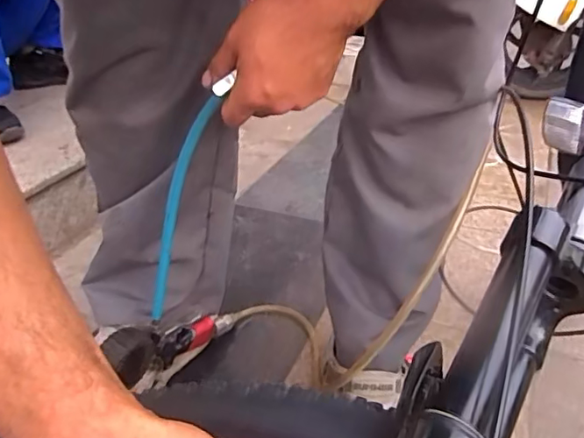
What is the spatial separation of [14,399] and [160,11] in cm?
35.9

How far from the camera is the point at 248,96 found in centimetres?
44.9

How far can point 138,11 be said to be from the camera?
0.474 metres

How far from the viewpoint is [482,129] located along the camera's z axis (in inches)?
19.57

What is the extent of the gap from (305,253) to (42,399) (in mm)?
742

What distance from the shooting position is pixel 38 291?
0.257 meters

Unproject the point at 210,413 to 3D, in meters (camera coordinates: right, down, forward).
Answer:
(-0.058, 0.138, 0.385)

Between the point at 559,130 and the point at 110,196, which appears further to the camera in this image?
the point at 110,196

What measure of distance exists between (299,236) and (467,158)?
54.1 cm

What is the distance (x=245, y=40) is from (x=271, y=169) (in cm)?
92.0

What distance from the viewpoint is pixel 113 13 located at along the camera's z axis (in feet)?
1.514

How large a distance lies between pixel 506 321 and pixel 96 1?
1.296 ft

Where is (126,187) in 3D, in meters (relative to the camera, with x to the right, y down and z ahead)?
(-0.176, -0.034, 0.583)

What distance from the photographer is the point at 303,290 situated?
923 mm

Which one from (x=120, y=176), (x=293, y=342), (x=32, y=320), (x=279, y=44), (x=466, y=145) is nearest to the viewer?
(x=32, y=320)

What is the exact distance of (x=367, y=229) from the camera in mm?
568

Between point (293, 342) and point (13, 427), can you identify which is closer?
point (13, 427)

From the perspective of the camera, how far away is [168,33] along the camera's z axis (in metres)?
0.505

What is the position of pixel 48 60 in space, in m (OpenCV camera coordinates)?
(-0.605, -0.393, 1.358)

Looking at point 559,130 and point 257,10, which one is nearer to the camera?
point 257,10

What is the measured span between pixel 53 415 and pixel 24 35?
1289 mm

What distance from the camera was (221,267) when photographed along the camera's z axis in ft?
2.396

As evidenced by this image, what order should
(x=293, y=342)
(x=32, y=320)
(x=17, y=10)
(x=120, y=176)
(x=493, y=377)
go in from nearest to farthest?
(x=32, y=320) < (x=493, y=377) < (x=120, y=176) < (x=293, y=342) < (x=17, y=10)
